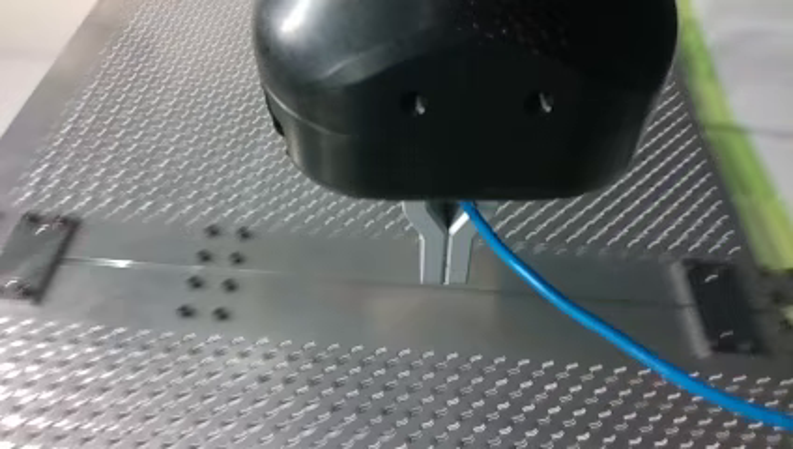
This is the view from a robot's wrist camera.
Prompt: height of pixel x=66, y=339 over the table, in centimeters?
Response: approx. 0 centimeters

